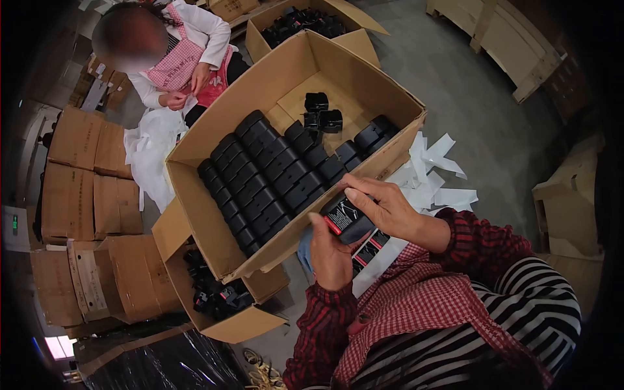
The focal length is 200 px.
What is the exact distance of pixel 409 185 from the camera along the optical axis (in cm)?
79.3

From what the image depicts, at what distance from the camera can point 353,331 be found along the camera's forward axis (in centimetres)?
27.2

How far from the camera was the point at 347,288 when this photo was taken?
28.1 cm

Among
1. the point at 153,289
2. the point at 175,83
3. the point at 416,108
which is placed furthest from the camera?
the point at 153,289

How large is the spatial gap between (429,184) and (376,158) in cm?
52.3

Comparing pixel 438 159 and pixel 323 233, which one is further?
pixel 438 159

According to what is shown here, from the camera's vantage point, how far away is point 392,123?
0.559 meters

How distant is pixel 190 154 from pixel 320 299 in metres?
0.677

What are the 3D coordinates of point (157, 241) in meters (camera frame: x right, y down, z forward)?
(-0.848, 0.240, 0.882)

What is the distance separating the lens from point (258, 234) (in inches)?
24.66

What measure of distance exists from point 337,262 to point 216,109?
0.606m

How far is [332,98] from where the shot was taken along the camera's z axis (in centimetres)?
67.9

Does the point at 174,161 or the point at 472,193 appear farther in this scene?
the point at 472,193

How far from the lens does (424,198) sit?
774 mm

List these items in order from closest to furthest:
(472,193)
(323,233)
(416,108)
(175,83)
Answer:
(323,233) < (416,108) < (175,83) < (472,193)

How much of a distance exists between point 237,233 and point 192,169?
33.6 cm

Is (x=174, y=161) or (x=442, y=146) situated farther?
(x=442, y=146)

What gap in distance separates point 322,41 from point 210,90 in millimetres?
490

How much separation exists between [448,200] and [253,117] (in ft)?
2.928

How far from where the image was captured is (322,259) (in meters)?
0.270

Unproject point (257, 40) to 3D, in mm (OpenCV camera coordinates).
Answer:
(-296, -948, 885)

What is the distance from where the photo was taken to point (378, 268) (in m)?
0.421

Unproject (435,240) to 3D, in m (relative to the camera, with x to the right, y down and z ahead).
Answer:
(0.188, 0.060, 0.244)
